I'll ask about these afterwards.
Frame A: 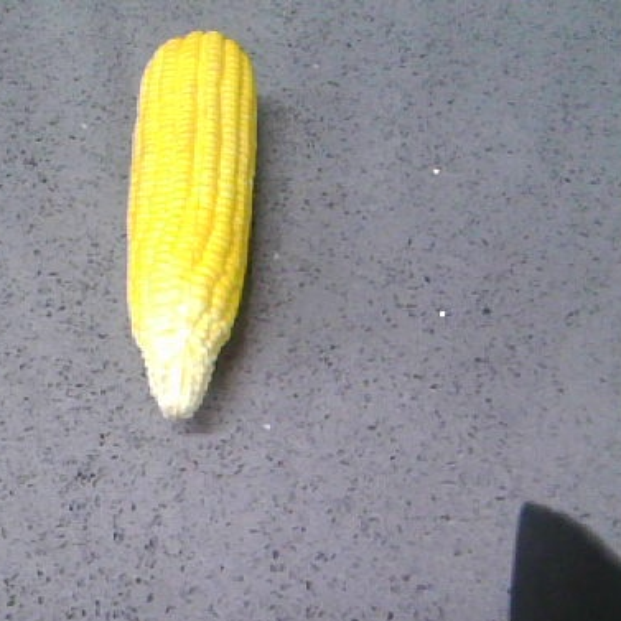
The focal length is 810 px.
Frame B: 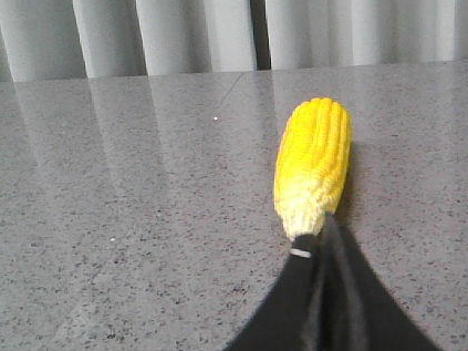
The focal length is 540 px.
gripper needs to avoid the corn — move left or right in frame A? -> right
